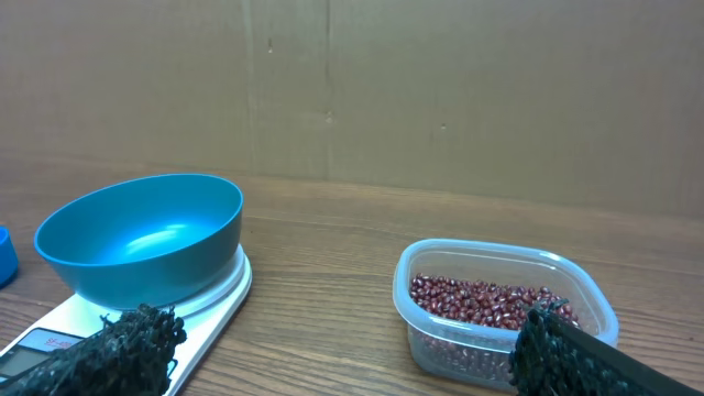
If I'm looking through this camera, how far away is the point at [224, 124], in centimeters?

Estimated at 65.2 centimeters.

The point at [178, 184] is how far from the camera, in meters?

It's about 0.396 meters away.

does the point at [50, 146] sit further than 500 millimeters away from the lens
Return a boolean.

True

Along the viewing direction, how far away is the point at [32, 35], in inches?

The camera is 26.1 inches from the point at [32, 35].

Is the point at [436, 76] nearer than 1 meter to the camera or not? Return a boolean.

True

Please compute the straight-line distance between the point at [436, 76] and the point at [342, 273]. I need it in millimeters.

They're about 335 millimeters apart.

